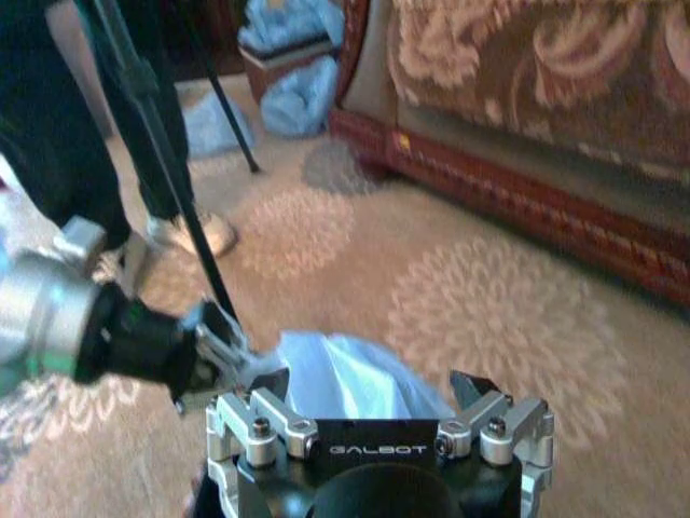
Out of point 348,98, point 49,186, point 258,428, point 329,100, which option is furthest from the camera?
point 329,100

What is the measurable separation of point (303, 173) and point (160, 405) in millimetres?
728

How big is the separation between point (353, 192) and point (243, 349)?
80.9 cm

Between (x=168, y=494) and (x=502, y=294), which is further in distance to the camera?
(x=502, y=294)

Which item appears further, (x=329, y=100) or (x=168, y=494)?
(x=329, y=100)

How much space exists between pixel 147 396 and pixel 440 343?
580mm

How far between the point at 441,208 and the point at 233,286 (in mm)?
577

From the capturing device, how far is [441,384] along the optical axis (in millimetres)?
637

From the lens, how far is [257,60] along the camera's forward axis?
1.42 m

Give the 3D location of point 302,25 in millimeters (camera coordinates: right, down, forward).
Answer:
(-201, -789, 1511)

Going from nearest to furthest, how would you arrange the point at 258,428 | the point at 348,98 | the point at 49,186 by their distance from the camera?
the point at 258,428, the point at 49,186, the point at 348,98

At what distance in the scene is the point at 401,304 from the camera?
767 millimetres

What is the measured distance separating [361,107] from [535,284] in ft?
1.91

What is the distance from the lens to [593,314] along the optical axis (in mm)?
696

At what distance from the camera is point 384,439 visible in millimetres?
132

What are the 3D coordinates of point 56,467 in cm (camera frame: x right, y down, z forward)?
(-50.6, 25.8, 60.4)

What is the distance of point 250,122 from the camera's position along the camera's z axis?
59.59 inches

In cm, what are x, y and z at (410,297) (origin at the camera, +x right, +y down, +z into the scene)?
(13.6, 4.8, 77.6)

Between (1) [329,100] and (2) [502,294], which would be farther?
(1) [329,100]

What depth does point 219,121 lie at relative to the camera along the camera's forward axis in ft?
4.33

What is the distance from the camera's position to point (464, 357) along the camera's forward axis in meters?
0.67

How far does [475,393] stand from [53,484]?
733mm

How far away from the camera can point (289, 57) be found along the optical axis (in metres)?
1.46
